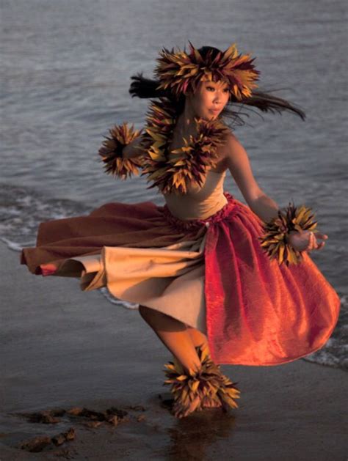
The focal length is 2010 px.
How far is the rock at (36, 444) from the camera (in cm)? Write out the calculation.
Endpoints: (21, 449), (51, 439)
Real size ≈ 11.8 cm
Size in the image = √((51 − 21)² + (449 − 439)²) = 32 px
Depth = focal length × real size / size in the image = 2010 × 11.8 / 32 = 741.2 cm
